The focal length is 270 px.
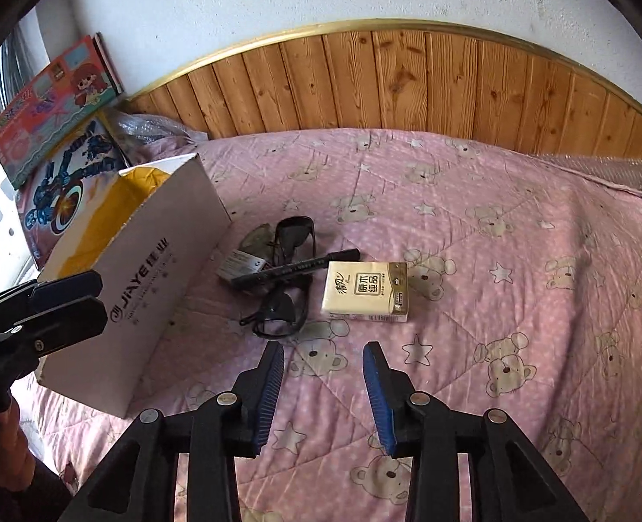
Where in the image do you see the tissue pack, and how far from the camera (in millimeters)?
(365, 291), 229 millimeters

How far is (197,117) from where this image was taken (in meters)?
0.597

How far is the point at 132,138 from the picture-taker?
587mm

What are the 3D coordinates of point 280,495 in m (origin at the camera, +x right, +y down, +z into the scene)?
(-0.033, 0.184, 0.147)

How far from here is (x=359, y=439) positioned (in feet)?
0.562

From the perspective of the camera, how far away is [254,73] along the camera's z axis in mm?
460

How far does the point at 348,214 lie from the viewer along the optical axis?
1.091ft

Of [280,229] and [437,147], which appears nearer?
[280,229]

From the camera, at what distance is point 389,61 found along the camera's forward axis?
36.4cm

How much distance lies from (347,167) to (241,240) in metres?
0.201

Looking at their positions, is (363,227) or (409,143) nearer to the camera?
(363,227)

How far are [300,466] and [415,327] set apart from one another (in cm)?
15.6

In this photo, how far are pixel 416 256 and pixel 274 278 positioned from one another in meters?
0.150

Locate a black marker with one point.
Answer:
(296,267)

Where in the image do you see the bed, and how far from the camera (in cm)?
[495,253], 25.5 cm

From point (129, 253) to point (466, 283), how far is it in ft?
1.108

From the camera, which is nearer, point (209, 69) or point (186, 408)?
point (186, 408)

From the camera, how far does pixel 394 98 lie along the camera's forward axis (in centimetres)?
42.2

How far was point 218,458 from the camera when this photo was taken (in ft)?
0.163

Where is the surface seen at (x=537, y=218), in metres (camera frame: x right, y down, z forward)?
(0.301, -0.066, 0.276)
